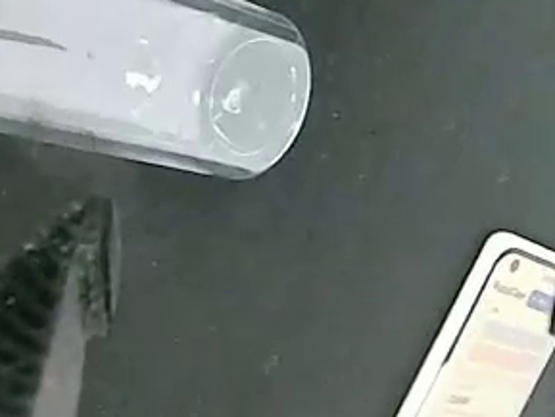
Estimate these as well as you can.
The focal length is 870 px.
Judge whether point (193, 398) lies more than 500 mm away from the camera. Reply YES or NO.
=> NO
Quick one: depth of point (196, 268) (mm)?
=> Its depth is about 242 mm.
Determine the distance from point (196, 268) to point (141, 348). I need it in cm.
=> It's about 2.6 cm.
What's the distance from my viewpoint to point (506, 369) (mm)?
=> That's 343 mm.
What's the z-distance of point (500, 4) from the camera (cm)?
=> Roughly 27.2 cm.
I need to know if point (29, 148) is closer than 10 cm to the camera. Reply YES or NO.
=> NO
